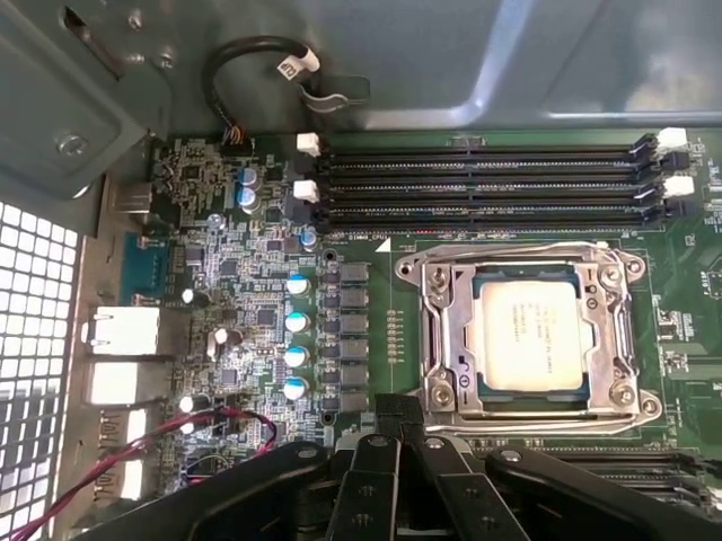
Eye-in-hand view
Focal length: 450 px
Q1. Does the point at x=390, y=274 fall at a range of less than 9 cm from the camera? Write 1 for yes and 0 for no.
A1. 0

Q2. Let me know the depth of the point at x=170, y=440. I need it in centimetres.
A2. 17.1 cm.

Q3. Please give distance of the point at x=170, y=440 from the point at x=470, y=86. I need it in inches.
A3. 7.1 in

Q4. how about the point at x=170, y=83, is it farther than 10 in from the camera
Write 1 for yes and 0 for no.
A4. 0

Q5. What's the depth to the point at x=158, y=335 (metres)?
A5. Depth: 0.159 m.

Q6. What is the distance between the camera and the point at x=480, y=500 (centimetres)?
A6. Its depth is about 8.6 cm.

